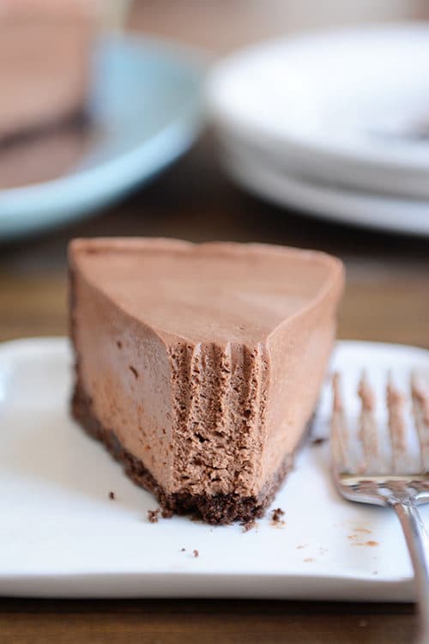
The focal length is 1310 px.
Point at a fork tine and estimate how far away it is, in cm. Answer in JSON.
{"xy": [368, 427], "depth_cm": 34.3}
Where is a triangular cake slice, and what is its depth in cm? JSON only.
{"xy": [200, 364], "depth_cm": 31.3}
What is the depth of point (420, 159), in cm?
44.4
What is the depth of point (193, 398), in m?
0.316
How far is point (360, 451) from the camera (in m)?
0.338
